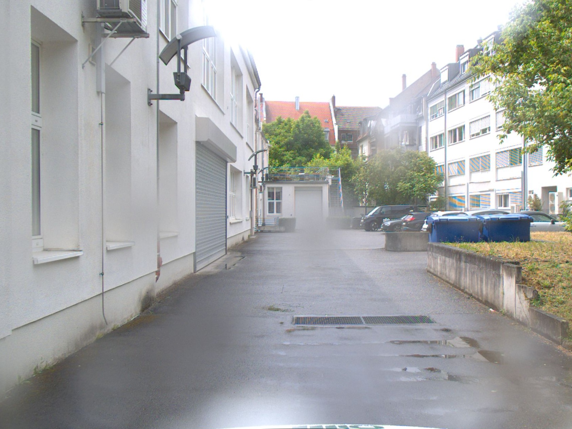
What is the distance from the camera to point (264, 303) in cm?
1033

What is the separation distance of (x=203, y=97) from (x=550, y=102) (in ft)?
30.5

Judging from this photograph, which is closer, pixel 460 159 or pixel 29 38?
pixel 29 38

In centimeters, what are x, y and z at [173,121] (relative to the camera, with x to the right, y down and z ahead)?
(-232, -183, 1203)

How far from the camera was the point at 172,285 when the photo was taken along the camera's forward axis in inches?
476

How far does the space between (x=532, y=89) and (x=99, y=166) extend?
743cm

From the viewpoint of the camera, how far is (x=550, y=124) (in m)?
9.32

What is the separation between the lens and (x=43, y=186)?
242 inches

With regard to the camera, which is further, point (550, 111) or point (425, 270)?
point (425, 270)

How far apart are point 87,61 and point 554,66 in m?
7.81

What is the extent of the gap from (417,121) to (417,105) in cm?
277

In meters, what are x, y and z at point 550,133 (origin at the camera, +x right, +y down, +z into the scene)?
(5.10, -1.48, 10.97)

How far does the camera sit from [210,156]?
1703 cm

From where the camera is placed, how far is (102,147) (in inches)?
286

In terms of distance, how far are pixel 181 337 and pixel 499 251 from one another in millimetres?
6258

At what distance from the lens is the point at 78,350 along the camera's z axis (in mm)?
6428

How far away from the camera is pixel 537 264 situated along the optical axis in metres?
9.10

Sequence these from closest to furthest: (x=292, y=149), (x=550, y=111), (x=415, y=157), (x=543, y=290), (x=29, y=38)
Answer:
(x=29, y=38), (x=543, y=290), (x=550, y=111), (x=415, y=157), (x=292, y=149)

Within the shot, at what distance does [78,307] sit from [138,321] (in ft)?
8.07

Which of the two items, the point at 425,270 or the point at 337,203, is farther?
the point at 337,203

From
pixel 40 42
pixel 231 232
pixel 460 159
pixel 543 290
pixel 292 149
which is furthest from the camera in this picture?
pixel 292 149

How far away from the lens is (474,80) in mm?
10635

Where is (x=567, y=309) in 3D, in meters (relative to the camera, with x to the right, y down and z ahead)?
(3.69, 1.19, 7.45)
